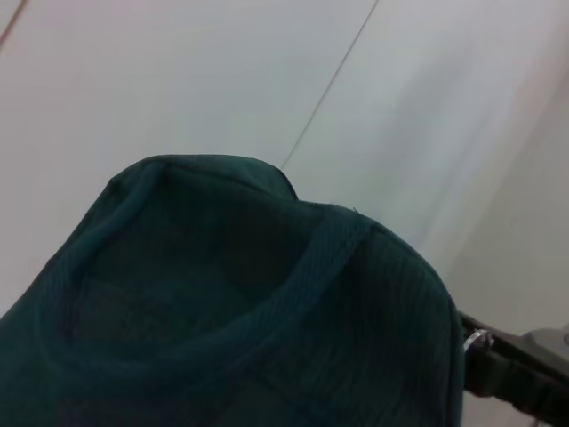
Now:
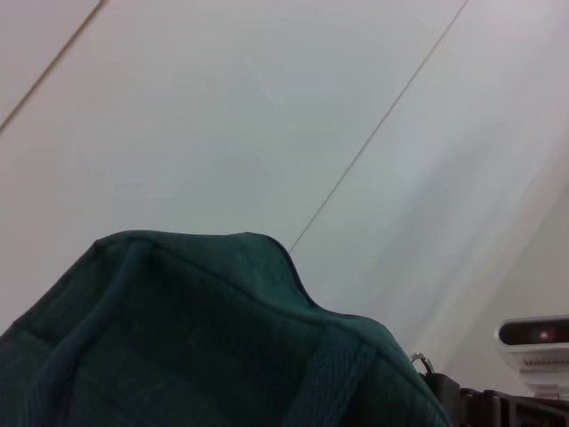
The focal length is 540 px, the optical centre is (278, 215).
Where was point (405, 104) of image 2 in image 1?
[382, 14]
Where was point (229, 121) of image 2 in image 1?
[205, 47]
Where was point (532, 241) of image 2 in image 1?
[526, 145]
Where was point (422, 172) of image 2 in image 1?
[406, 83]
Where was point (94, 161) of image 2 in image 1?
[79, 98]
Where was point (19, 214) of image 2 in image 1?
[16, 155]
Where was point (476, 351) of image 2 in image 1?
[475, 257]
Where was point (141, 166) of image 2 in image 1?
[125, 100]
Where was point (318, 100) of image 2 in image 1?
[292, 18]
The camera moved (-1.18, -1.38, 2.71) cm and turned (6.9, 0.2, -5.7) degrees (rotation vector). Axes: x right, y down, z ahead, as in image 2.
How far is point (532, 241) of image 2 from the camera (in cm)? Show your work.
Match in image 1: (526, 145)
Lens distortion: small
Corrected for the turn = (526, 145) rotated by (-6.9, -0.2, 5.7) degrees = (525, 235)
Parallax in x = 525 - 532 = -7 px, too small to triangulate
Depth by eye: about 156.7 cm
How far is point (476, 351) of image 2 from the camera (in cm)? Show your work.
Match in image 1: (475, 257)
Lens distortion: small
Corrected for the turn = (475, 257) rotated by (-6.9, -0.2, 5.7) degrees = (468, 343)
Parallax in x = 468 - 476 = -8 px, too small to triangulate
Depth by eye: about 151.7 cm
